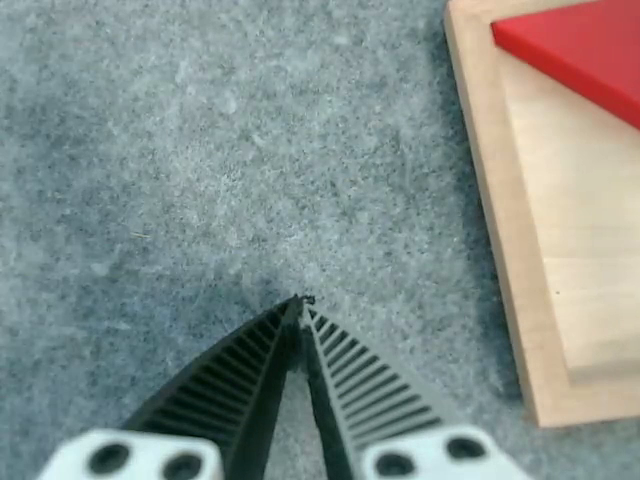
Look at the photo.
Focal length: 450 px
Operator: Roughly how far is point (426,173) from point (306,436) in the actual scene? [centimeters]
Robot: 8.4 cm
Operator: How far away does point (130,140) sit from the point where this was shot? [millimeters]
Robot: 147 mm
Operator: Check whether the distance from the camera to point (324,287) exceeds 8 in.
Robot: nope
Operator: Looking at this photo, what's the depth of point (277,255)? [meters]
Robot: 0.137 m
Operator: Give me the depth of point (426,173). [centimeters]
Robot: 13.5 cm
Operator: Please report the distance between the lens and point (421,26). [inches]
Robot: 5.5 in
